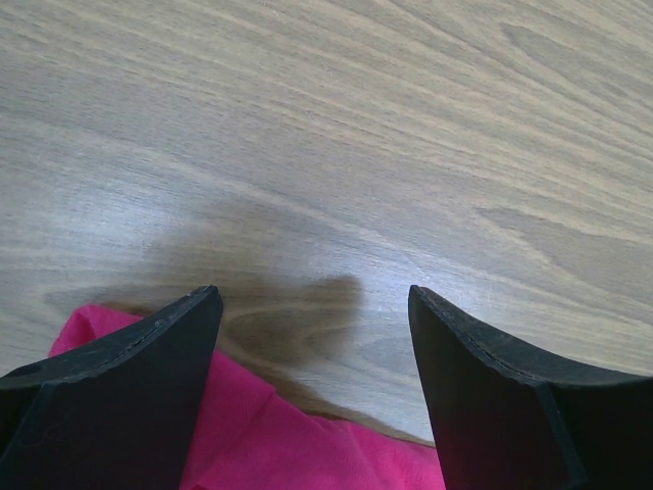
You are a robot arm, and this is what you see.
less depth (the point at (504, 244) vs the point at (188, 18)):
the point at (188, 18)
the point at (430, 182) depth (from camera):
184 millimetres
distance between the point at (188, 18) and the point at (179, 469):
157 millimetres
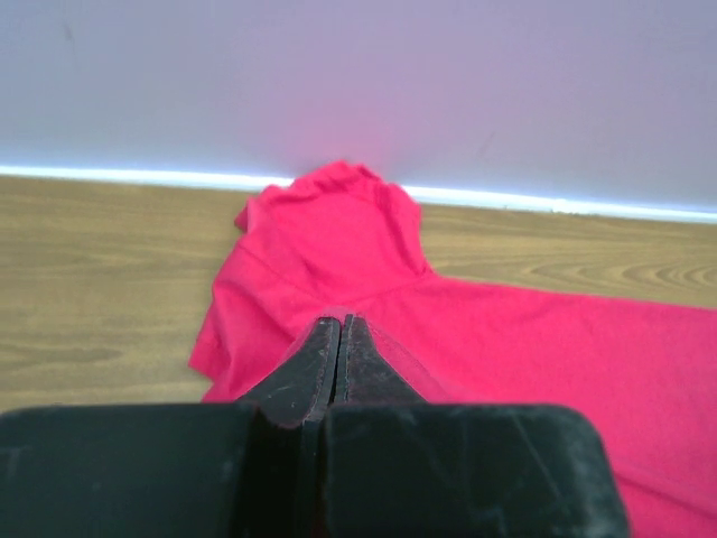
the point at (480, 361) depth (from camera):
347 millimetres
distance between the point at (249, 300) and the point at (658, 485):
335 millimetres
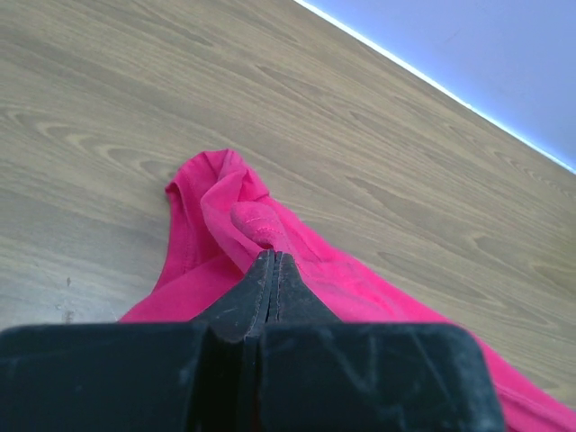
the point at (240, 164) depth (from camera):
307 millimetres
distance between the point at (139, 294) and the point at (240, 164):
133 millimetres
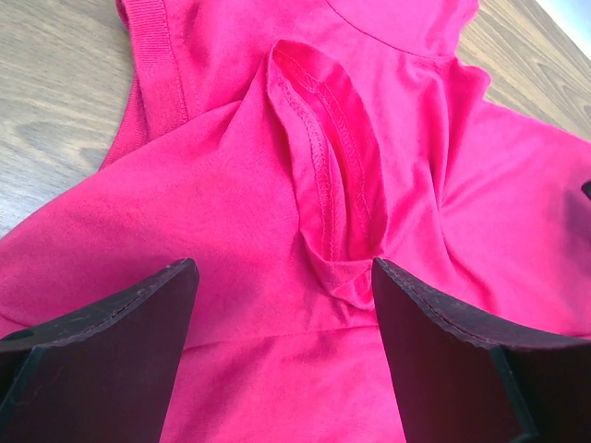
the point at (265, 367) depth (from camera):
184 millimetres
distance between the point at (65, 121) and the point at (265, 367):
147 millimetres
